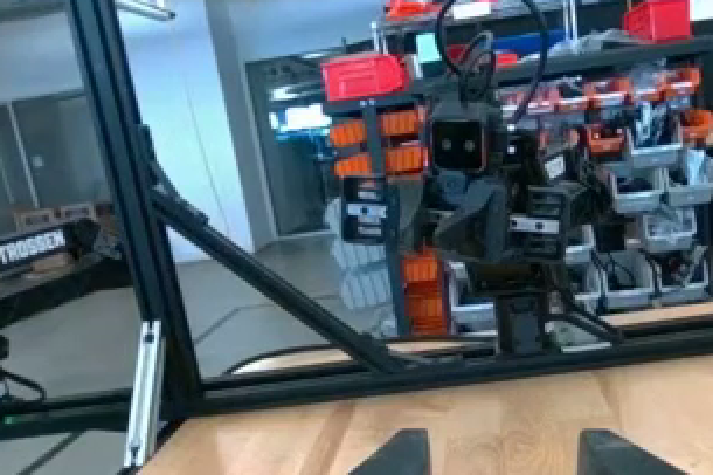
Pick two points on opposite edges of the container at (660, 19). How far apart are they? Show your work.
Physical size ≈ 20.7 cm
Edges: (625, 18), (690, 18)
Size in pixels = 690 − 625 = 65 px
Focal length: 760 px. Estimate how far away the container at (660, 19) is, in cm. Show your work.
Depth = focal length × physical size ÷ size in pixels = 760 × 20.7 ÷ 65 = 242.0 cm
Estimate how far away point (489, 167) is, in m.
0.586
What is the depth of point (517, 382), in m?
0.733
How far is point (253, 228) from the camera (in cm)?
536.1
